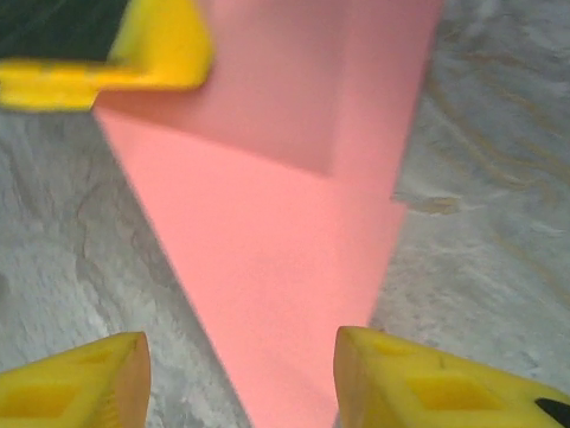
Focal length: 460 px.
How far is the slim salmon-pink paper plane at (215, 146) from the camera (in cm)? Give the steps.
True span ≈ 10.5 cm
Endpoints: (97, 106), (403, 211)
Apparent span = sqrt((403 - 97)^2 + (211 - 106)^2) = 324 px
Depth = focal length * true span / apparent span = 460 * 10.5 / 324 = 14.9 cm
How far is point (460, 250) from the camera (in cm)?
14.4
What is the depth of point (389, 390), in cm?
6.6
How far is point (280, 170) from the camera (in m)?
0.151
